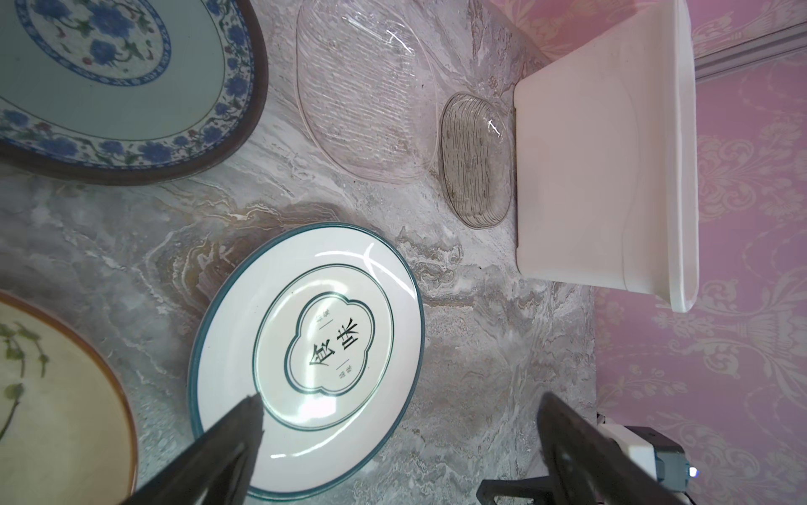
Q: Suppose two grippers wait at opposite side edges of the image. Which one, right or left, has the longer reach to the pale yellow plate at 68,442?
A: right
Q: The pale yellow plate at 68,442 would fall on which page of a book spread, right or left, if the image is printed as-is?
A: left
